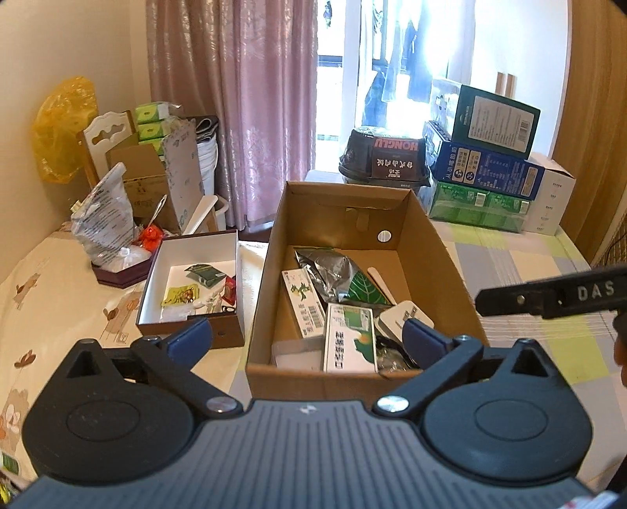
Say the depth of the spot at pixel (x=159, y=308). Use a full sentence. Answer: The spot at pixel (x=159, y=308) sits 707 mm from the camera.
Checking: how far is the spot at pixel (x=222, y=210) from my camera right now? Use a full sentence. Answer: In camera coordinates, the spot at pixel (x=222, y=210) has a depth of 1623 mm.
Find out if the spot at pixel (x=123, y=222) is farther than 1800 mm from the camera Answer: No
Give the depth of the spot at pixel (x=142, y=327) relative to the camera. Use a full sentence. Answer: The scene depth at the spot at pixel (x=142, y=327) is 560 mm.
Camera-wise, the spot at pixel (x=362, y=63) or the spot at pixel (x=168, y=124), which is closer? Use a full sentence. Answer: Of the spot at pixel (x=362, y=63) and the spot at pixel (x=168, y=124), the shallower in depth is the spot at pixel (x=168, y=124).
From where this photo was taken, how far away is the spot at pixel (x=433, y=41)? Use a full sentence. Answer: The spot at pixel (x=433, y=41) lies at roughly 1584 mm from the camera.
